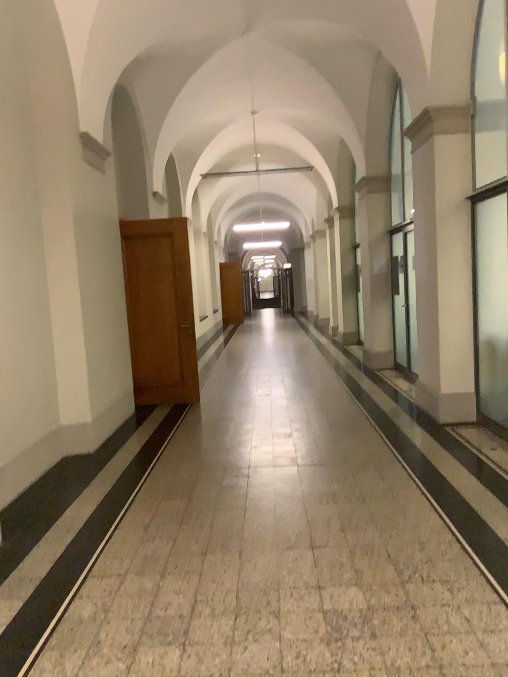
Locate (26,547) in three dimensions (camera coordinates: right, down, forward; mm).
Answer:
(-1357, 1253, 3346)

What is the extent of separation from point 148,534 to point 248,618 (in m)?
1.10

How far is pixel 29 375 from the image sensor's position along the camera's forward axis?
4574 mm

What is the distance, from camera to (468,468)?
13.7 feet

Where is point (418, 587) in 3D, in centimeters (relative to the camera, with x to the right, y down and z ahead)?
(78, 121, 271)

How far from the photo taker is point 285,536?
3.31 metres

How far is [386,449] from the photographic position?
481 centimetres

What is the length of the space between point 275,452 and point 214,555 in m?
1.79

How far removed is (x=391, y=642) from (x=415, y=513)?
1.32m

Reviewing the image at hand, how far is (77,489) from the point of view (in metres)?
4.23

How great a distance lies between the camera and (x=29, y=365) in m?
4.59

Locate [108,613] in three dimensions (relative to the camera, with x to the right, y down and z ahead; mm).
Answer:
(-681, 1287, 2617)

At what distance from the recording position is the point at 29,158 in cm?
479

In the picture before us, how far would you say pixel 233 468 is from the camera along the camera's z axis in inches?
178

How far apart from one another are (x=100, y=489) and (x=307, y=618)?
2216 mm

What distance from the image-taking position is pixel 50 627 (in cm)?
254
